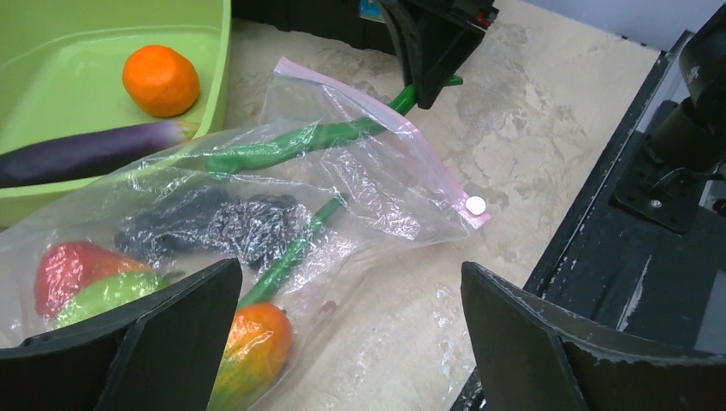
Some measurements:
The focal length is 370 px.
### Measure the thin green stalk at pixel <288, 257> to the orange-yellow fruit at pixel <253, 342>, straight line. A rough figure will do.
6 cm.

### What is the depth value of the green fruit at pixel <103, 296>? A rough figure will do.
24 cm.

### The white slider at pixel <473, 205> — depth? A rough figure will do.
30 cm.

